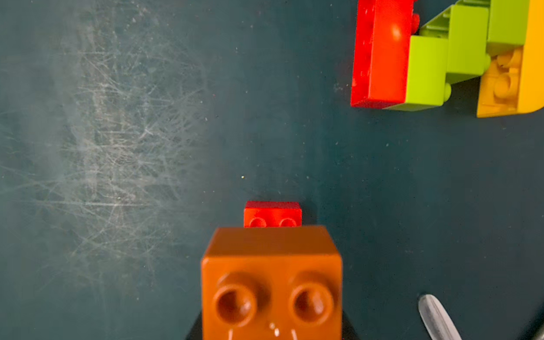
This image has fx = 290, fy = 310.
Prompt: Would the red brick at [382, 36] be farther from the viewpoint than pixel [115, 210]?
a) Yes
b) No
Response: b

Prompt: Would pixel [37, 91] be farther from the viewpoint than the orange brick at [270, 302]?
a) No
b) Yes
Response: b

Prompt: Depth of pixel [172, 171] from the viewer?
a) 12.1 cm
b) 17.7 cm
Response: b

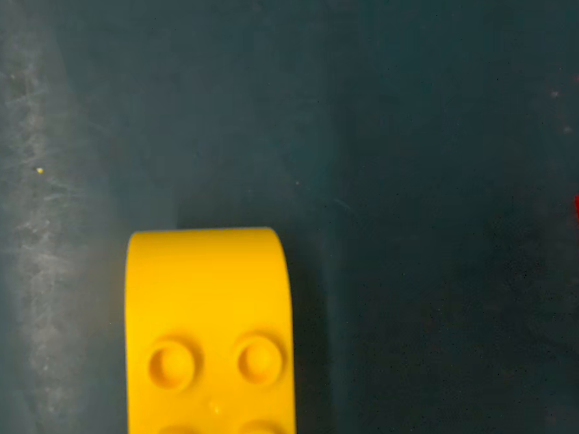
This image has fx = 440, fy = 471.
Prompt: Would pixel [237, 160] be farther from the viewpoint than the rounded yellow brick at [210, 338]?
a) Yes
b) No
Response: a

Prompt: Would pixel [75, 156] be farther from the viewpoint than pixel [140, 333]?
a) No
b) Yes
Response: b

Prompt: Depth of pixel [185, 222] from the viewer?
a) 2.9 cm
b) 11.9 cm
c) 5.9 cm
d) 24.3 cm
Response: b

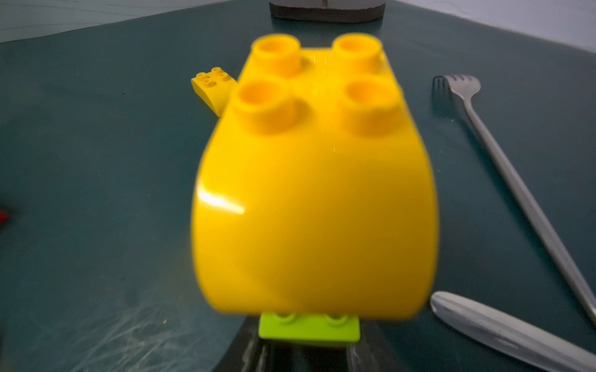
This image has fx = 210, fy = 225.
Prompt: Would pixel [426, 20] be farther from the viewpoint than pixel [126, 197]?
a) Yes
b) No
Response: a

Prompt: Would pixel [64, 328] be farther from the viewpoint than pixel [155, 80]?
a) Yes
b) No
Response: b

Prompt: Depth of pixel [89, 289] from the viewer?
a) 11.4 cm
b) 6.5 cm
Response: a

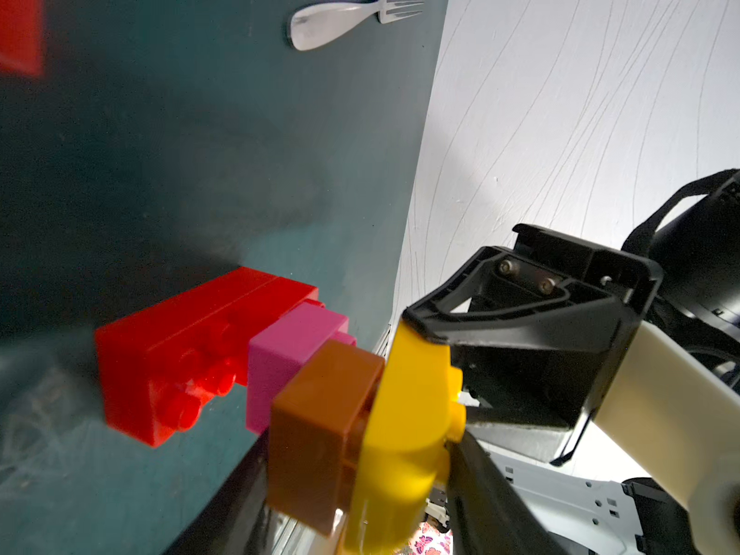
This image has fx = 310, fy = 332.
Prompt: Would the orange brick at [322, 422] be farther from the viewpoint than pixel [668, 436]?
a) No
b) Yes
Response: a

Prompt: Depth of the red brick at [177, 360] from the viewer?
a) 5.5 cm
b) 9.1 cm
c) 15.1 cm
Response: b

